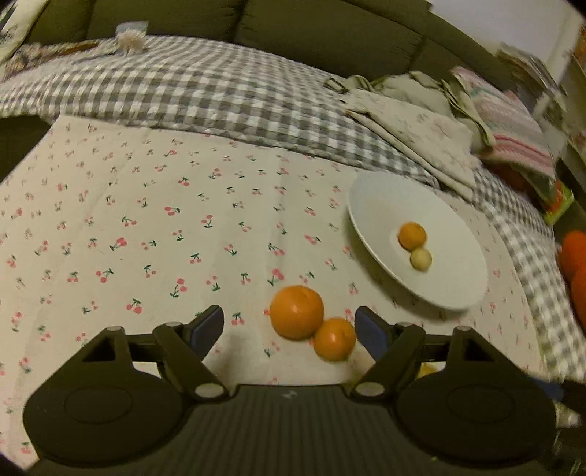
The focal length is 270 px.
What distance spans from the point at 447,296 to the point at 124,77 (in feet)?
1.80

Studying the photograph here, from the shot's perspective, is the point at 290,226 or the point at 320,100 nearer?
the point at 290,226

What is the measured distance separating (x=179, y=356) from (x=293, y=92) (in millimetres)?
461

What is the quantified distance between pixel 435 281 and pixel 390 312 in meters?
0.08

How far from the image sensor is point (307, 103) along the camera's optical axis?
1.353ft

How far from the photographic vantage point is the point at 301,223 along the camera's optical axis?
301 millimetres

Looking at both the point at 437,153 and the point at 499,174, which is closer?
the point at 437,153

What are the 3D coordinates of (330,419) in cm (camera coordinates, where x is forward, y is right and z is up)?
(5.0, 0.9, -3.8)

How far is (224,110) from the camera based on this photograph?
0.36 meters

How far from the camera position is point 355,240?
1.008ft

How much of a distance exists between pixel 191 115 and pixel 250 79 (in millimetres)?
130

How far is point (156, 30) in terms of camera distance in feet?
1.94

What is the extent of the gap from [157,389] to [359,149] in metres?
0.42

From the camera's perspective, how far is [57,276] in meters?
0.17

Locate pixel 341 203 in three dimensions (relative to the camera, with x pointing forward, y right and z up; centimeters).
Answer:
(34.7, 6.8, 5.5)

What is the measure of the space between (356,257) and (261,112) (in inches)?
9.94

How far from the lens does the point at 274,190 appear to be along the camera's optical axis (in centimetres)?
31.9

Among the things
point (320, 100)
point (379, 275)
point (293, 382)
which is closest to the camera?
point (293, 382)

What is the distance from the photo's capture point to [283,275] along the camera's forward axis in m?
0.25

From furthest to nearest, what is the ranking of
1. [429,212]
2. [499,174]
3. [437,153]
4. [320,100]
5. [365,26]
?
[365,26] → [499,174] → [437,153] → [320,100] → [429,212]

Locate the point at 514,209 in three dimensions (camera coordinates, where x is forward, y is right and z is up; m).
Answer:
(0.506, 0.564, 0.092)

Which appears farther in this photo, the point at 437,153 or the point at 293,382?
the point at 437,153

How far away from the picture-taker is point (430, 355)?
7.8 cm
